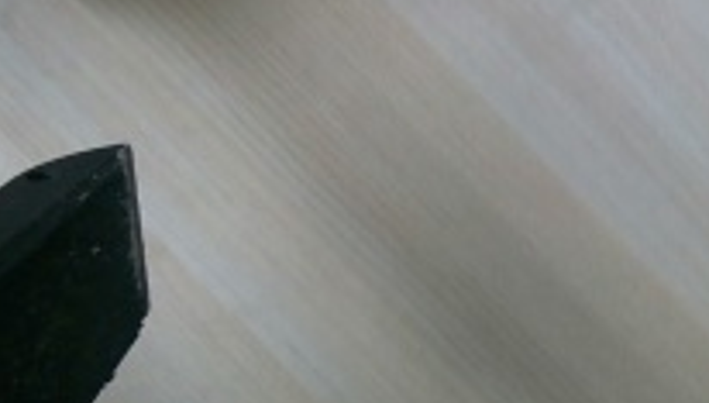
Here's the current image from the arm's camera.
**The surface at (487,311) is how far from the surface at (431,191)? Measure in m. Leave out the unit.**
0.033

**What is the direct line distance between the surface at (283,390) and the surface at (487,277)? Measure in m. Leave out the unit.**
0.056

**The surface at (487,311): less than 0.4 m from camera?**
yep

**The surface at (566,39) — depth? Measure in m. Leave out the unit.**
0.185

